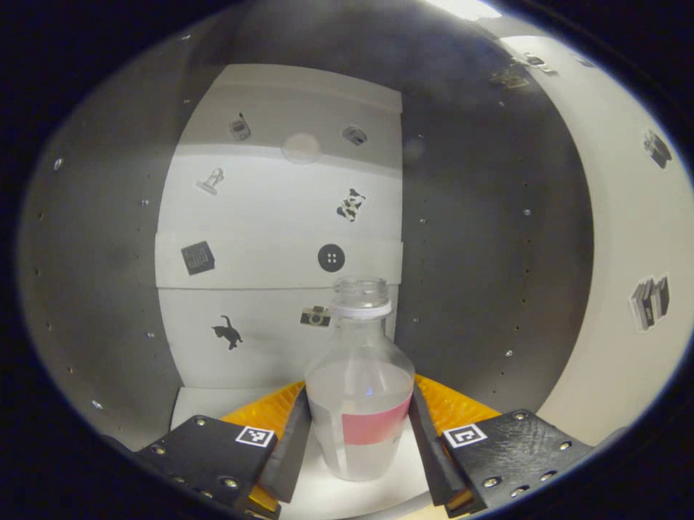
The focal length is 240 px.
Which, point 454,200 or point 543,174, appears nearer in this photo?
point 543,174

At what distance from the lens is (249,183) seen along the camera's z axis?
27.5 cm

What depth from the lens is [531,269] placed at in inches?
6.61

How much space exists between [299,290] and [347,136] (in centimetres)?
28.7

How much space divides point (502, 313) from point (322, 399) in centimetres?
20.3

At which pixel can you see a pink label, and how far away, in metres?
[372,427], 0.088 metres

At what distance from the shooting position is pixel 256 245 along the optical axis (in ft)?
0.918

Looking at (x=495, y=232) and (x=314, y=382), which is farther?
(x=495, y=232)

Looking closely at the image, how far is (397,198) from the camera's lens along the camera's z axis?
0.366 meters

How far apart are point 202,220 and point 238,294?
0.118m

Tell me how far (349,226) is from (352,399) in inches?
10.84

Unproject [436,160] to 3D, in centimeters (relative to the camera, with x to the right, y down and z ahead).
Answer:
(12.9, -16.7, 29.2)

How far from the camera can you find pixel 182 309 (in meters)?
0.238

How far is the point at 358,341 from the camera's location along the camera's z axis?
102mm

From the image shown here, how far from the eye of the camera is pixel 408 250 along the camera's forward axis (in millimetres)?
354

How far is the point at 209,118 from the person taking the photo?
0.780 ft

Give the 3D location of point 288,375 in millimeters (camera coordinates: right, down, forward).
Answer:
(-90, 196, 301)

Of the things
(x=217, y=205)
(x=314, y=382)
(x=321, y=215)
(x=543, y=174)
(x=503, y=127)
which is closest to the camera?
(x=314, y=382)
